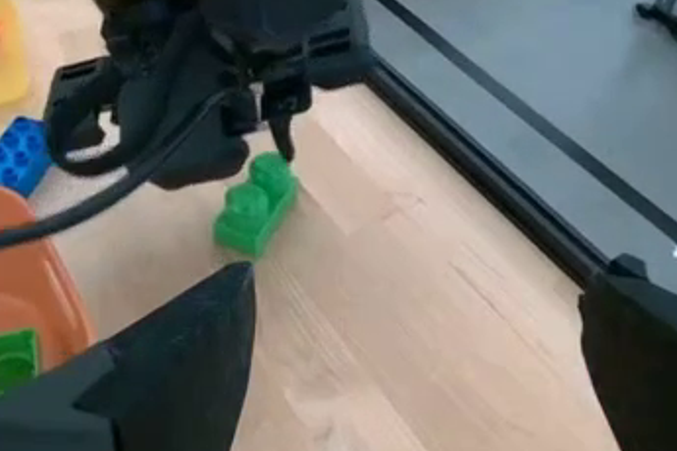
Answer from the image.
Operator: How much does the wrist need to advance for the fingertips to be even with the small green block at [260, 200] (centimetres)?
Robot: roughly 26.1 centimetres
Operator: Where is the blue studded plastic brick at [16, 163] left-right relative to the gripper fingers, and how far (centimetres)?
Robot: 22.5 centimetres left
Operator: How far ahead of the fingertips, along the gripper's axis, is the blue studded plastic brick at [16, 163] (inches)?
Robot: roughly 11.2 inches
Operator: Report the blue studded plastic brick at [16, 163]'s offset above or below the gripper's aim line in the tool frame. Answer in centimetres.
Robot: 7.9 centimetres down
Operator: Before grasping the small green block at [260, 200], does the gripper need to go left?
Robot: yep
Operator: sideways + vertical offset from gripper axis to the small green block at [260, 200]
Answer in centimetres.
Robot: 6.6 centimetres left and 9.4 centimetres down
